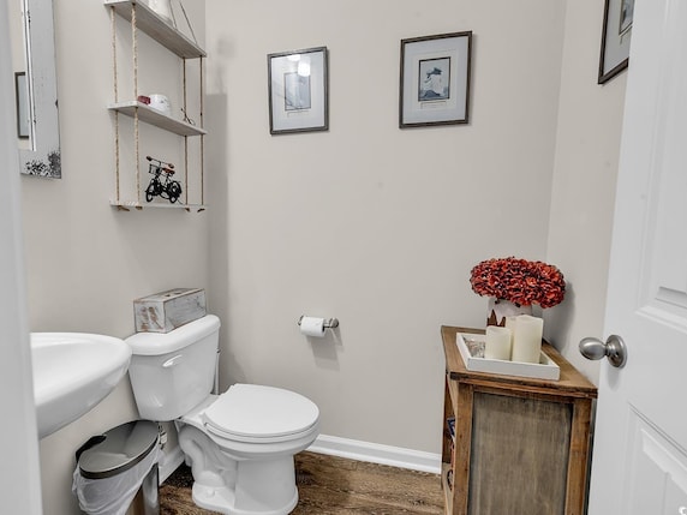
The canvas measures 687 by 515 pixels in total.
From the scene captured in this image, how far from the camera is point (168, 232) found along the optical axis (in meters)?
1.60

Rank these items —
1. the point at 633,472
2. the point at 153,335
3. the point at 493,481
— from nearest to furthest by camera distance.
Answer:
the point at 633,472 → the point at 493,481 → the point at 153,335

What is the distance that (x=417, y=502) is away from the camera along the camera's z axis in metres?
1.54

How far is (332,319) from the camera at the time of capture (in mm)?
1757

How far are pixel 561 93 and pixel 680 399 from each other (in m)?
1.27

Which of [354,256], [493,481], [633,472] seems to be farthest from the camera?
[354,256]

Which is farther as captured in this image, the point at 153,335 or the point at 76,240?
the point at 153,335

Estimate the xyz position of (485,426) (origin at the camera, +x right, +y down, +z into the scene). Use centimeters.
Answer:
(40, 48, 105)

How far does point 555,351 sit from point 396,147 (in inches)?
40.1

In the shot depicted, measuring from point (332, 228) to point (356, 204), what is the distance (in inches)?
6.4

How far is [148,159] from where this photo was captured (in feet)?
4.79

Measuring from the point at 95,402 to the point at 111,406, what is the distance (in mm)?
553

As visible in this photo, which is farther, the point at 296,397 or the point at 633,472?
the point at 296,397

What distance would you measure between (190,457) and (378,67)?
75.2 inches

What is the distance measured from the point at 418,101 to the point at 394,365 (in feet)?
3.93

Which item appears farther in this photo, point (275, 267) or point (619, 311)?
point (275, 267)

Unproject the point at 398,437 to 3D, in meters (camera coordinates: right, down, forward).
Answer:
(0.26, 0.87, 1.76)

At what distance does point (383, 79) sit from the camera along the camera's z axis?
1624mm

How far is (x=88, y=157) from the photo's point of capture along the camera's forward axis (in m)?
1.20

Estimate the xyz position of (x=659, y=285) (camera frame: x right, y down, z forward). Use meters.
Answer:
(0.54, 0.05, 0.65)

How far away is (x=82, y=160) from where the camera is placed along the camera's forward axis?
3.86ft

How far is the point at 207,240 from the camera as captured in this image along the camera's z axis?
1.89m

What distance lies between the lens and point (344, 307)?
69.1 inches
